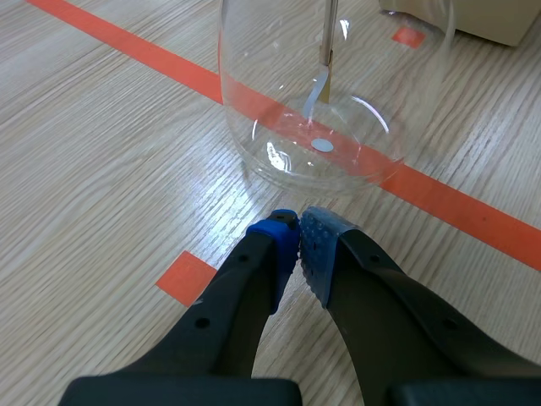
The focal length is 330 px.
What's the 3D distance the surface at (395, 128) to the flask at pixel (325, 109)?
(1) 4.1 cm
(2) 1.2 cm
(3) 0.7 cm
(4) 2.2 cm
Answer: (1) 4.1 cm
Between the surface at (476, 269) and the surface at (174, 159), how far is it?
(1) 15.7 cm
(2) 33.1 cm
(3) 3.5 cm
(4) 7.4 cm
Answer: (1) 15.7 cm
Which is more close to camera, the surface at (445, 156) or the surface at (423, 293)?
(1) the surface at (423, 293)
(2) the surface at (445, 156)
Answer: (1) the surface at (423, 293)
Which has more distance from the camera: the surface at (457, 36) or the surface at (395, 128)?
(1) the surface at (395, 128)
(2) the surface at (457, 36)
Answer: (2) the surface at (457, 36)
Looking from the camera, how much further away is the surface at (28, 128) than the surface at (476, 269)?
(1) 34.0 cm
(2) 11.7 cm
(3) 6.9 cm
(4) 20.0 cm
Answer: (3) 6.9 cm
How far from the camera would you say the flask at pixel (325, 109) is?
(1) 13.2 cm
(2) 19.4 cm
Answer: (2) 19.4 cm
